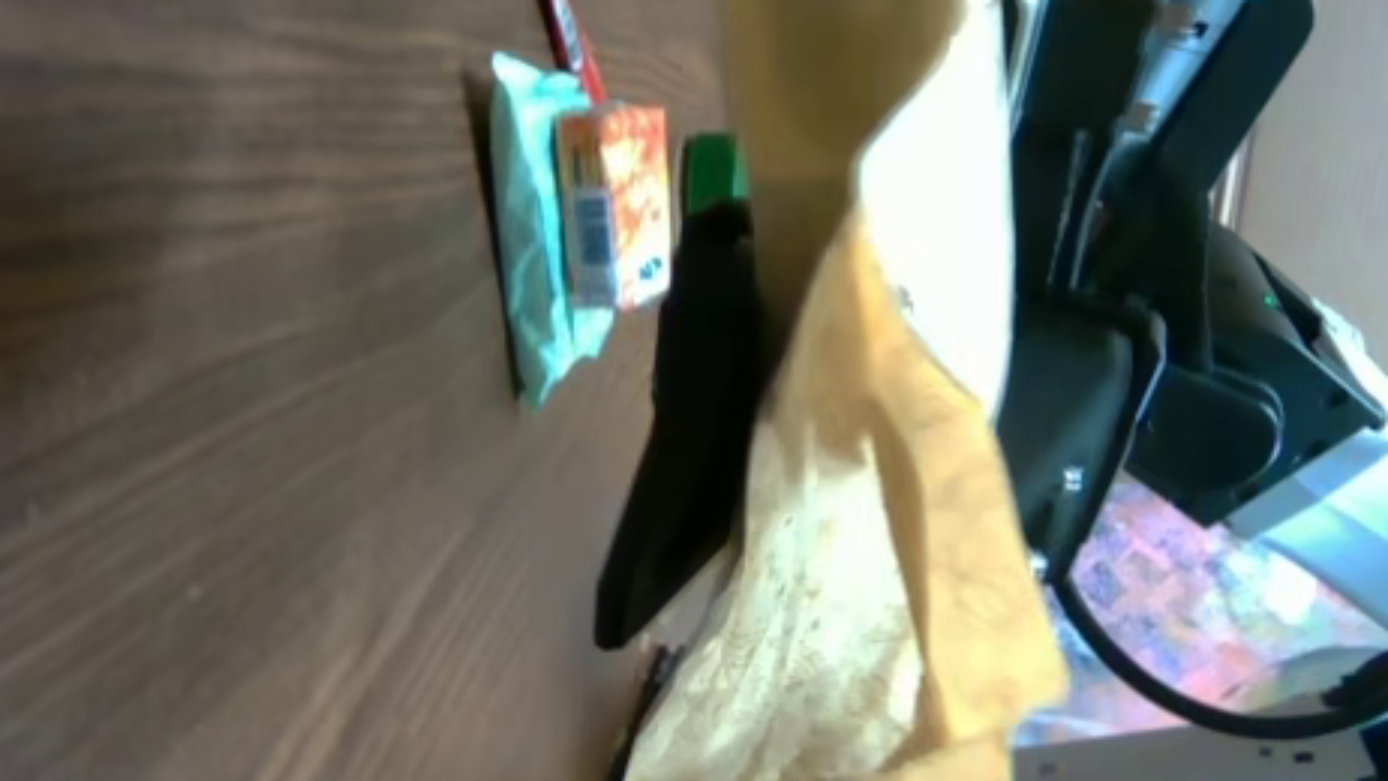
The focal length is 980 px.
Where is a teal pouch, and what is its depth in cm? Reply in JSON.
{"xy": [560, 331], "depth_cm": 39.2}
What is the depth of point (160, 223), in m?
0.202
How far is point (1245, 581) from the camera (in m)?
0.977
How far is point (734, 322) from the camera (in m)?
0.174
